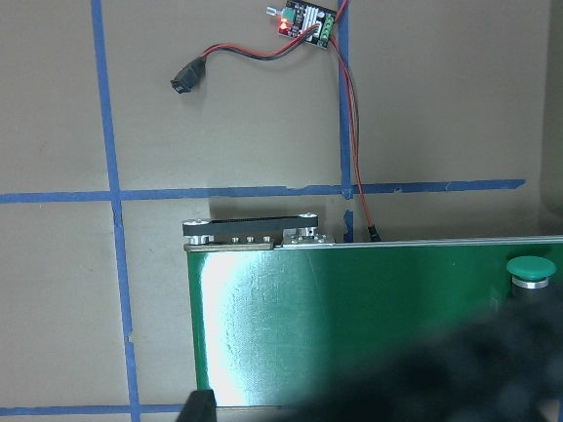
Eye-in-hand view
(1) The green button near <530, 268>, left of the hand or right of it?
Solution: right
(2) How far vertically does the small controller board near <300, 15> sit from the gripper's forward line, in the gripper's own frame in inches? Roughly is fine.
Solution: up by 9 inches
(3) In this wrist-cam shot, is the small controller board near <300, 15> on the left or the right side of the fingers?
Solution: left
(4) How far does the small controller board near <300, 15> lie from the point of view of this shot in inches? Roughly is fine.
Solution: about 17 inches
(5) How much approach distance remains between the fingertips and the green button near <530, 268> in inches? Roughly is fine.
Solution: about 9 inches
